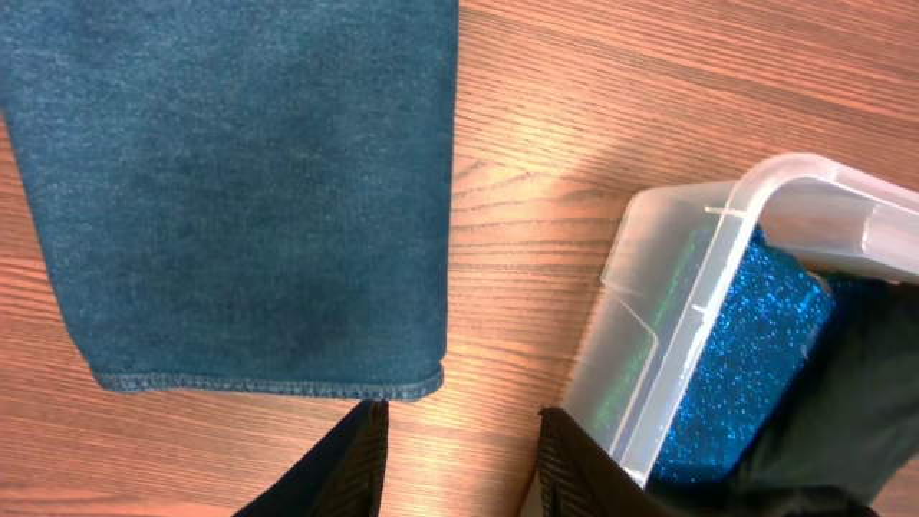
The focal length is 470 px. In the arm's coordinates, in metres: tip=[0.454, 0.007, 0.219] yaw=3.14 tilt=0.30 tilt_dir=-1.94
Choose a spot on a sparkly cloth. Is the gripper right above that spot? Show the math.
Sparkly cloth: pixel (777, 308)
Spot straight below the gripper: (426, 263)
Gap right in the picture ~ 0.211 m
Gap up in the picture ~ -0.028 m
Picture right, in the arm's axes = (cos(yaw), sin(yaw)) = (cos(3.14), sin(3.14)) = (-1.000, 0.002)
Picture up, in the arm's axes = (-sin(yaw), cos(yaw)) = (-0.002, -1.000)
Move = gap right * picture right + gap up * picture up = 0.211 * (-1.000, 0.002) + (-0.028) * (-0.002, -1.000) = (-0.211, 0.028) m
New position = tip + move = (0.454, 0.007) + (-0.211, 0.028) = (0.243, 0.035) m
Length of the move = sqrt((-0.211)**2 + 0.028**2) = 0.213 m
Lined up (within 0.02 m)? 0.213 >= 0.02, so no
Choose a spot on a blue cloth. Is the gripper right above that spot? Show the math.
Blue cloth: pixel (231, 127)
Spot straight below the gripper: (426, 263)
Gap right in the picture ~ -0.099 m
Gap up in the picture ~ 0.074 m
Picture right, in the arm's axes = (cos(yaw), sin(yaw)) = (cos(3.14), sin(3.14)) = (-1.000, 0.002)
Picture up, in the arm's axes = (-sin(yaw), cos(yaw)) = (-0.002, -1.000)
Move = gap right * picture right + gap up * picture up = -0.099 * (-1.000, 0.002) + 0.074 * (-0.002, -1.000) = (0.099, -0.074) m
New position = tip + move = (0.454, 0.007) + (0.099, -0.074) = (0.553, -0.067) m
Length of the move = sqrt(0.099**2 + (-0.074)**2) = 0.124 m
Lined up (within 0.02 m)? 0.124 >= 0.02, so no
